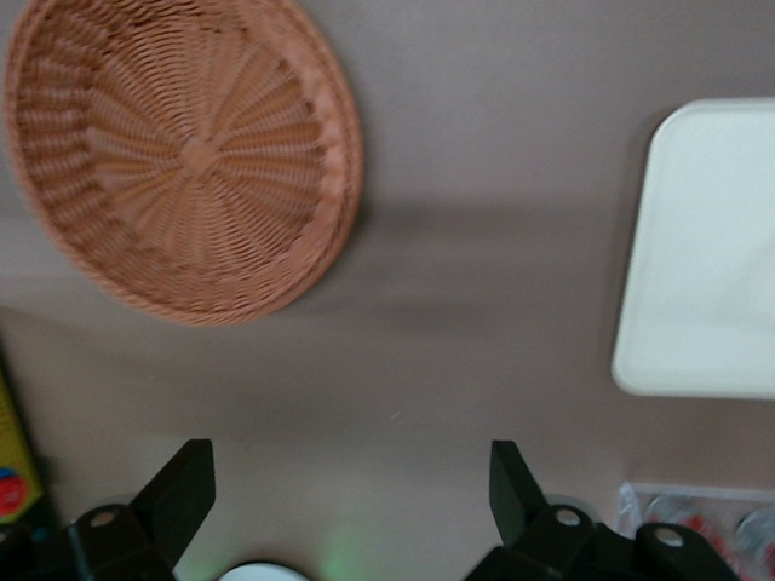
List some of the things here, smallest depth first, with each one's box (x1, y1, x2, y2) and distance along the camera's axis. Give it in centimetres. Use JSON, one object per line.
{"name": "round wicker basket", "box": [5, 0, 363, 324], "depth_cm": 42.1}
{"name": "white plastic tray", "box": [613, 99, 775, 398], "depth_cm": 44.0}

